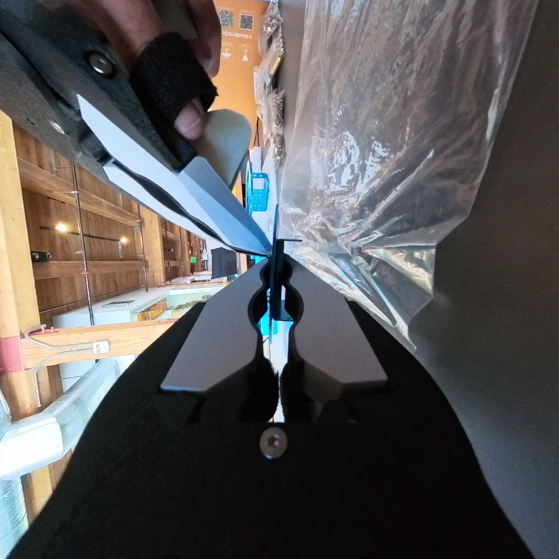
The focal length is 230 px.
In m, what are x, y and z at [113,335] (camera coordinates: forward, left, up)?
(2.346, 1.656, -0.564)

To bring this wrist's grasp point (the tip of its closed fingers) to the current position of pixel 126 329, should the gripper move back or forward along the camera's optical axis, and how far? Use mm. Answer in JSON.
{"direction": "forward", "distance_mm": 2218}

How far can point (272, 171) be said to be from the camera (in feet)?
1.10

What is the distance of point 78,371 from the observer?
10.024 ft

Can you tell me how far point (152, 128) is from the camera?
90 mm

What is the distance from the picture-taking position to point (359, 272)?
0.14m

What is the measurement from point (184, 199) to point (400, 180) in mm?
99

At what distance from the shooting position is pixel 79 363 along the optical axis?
3.11 meters

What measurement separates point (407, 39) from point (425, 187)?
0.198 ft

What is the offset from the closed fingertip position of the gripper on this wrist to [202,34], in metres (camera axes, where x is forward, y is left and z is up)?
(-0.034, 0.039, 0.109)

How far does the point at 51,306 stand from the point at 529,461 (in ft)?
16.08

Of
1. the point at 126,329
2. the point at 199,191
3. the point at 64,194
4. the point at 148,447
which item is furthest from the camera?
the point at 64,194

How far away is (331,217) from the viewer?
0.17m

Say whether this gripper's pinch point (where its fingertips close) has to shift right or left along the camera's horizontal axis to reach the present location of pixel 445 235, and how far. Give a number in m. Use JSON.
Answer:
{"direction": "right", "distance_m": 0.059}

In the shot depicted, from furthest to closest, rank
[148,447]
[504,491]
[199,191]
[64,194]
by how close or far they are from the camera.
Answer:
[64,194] → [199,191] → [504,491] → [148,447]

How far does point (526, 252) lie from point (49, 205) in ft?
17.04

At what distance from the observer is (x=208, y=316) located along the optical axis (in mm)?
88

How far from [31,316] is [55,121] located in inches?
129.02

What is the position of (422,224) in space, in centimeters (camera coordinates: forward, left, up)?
(9.3, -5.6, 2.2)

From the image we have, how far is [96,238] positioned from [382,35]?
613.9 cm

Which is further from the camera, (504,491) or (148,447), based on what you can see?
(504,491)

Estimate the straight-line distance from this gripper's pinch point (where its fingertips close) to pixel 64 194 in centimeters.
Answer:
487.6

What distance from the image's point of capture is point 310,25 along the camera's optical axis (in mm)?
182

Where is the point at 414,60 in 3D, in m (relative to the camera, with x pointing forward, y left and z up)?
(0.091, -0.052, 0.085)

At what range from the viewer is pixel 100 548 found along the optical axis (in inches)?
1.46

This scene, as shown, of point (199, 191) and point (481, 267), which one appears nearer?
point (481, 267)

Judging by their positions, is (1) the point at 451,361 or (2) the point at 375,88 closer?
(1) the point at 451,361
